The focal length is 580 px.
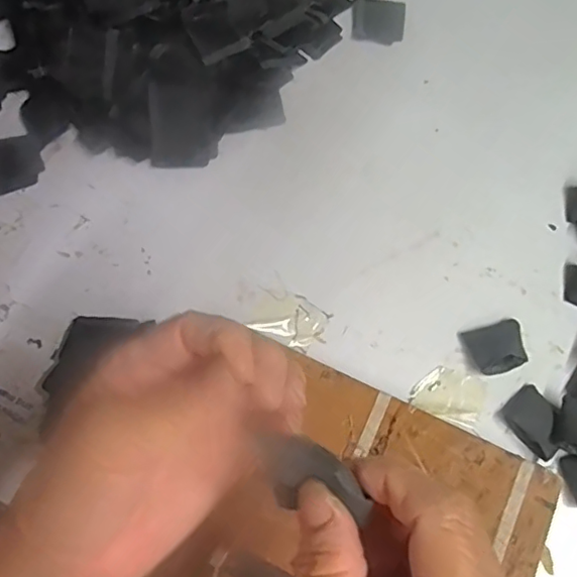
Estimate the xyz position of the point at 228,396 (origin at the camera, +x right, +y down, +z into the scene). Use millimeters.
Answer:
(-20, 37, 198)

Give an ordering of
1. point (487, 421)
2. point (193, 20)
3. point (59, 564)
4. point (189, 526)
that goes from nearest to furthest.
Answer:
point (59, 564) < point (189, 526) < point (487, 421) < point (193, 20)

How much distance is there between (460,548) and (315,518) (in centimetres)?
4.5

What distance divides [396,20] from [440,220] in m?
0.216

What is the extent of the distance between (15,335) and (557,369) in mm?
416

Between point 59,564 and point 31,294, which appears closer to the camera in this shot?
point 59,564

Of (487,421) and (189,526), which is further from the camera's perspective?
(487,421)

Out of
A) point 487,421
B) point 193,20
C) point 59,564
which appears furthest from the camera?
point 193,20

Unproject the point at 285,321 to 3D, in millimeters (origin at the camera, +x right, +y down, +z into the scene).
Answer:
(-2, 25, 453)

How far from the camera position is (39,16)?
18.37 inches

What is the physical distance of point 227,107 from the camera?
0.491 m

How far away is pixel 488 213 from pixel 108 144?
329 millimetres

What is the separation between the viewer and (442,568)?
158 mm

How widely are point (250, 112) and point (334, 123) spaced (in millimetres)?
74

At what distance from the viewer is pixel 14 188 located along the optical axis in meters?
0.487

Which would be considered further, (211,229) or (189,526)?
(211,229)

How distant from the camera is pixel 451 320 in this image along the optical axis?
45.6cm

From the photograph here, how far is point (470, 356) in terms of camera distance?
0.445 m

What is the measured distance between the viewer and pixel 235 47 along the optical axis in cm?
49.1

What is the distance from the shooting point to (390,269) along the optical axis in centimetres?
46.8

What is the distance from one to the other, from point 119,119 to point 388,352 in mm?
288

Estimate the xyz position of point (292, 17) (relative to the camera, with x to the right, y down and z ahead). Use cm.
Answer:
(0.3, -24.7, 52.7)

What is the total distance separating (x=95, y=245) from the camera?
1.561 ft
